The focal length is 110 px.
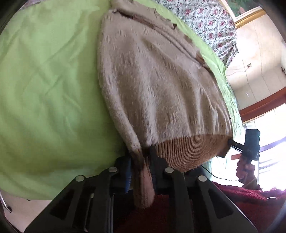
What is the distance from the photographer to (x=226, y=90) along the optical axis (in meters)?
0.532

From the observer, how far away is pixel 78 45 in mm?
122

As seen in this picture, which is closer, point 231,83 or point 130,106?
point 130,106

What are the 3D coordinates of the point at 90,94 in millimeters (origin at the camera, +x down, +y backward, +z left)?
(-31, -120, 62)

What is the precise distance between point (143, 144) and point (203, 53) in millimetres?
683

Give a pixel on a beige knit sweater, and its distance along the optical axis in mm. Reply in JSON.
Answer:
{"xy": [157, 77], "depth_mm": 183}

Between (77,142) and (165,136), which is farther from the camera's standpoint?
(165,136)

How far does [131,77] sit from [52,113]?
0.110 meters

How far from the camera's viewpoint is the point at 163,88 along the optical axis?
0.181m

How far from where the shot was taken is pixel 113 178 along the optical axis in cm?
6.9

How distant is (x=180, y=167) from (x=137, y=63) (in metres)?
0.173

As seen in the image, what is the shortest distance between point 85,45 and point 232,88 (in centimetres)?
233.4

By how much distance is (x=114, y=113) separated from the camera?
0.372 ft

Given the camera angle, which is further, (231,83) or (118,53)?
(231,83)

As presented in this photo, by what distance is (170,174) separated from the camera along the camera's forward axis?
0.069 metres

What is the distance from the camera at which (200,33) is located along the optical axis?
545 mm

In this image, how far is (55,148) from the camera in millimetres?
90

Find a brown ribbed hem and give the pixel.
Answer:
(187, 152)

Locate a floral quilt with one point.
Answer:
(205, 19)

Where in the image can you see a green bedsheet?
(44, 89)

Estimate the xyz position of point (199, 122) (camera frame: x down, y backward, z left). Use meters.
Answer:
(0.005, -0.207, -0.119)
